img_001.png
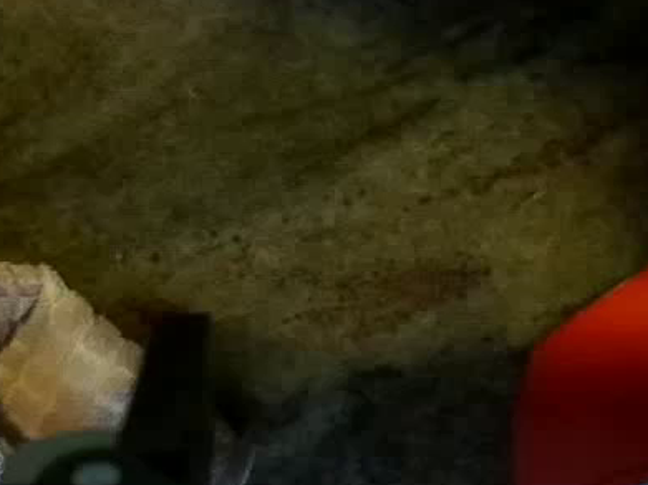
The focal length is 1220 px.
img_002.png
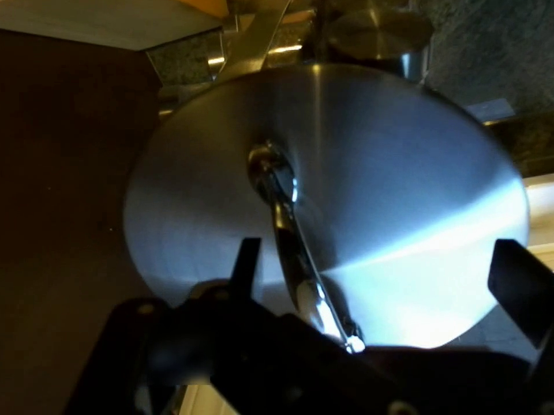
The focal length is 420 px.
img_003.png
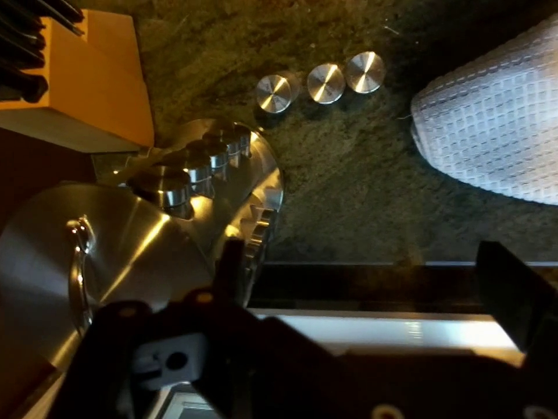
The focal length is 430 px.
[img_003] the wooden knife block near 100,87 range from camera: 49 cm
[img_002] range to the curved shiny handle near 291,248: 17 cm
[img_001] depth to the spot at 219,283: 44 cm
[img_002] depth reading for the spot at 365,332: 21 cm
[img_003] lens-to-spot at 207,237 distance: 35 cm
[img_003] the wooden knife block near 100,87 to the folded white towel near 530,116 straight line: 50 cm
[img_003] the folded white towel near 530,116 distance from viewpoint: 50 cm
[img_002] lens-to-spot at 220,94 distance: 15 cm
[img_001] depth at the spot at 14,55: 42 cm
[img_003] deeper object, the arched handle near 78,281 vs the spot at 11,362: the spot at 11,362
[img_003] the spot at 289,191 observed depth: 63 cm
